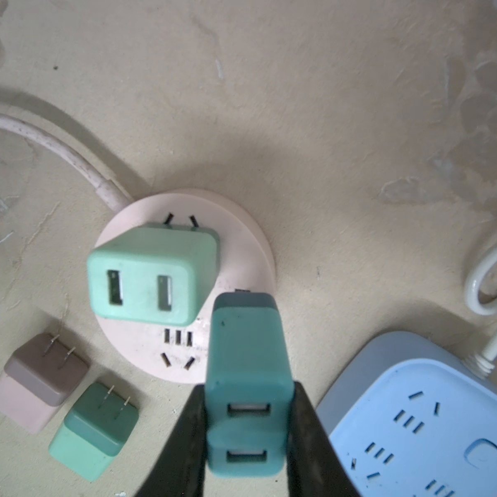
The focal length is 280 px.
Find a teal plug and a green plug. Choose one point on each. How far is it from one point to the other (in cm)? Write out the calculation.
Teal plug: pixel (249, 389), depth ≈ 7.9 cm
Green plug: pixel (100, 421), depth ≈ 18.0 cm
Gap in the image plane ≈ 11.7 cm
Depth gap = 18.0 - 7.9 = 10.1 cm
Total distance = √(gap in the image plane² + depth gap²) = √(11.7² + 10.1²) = 15.5 cm
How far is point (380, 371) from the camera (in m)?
0.149
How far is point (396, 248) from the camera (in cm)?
16.0
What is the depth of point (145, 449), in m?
0.212
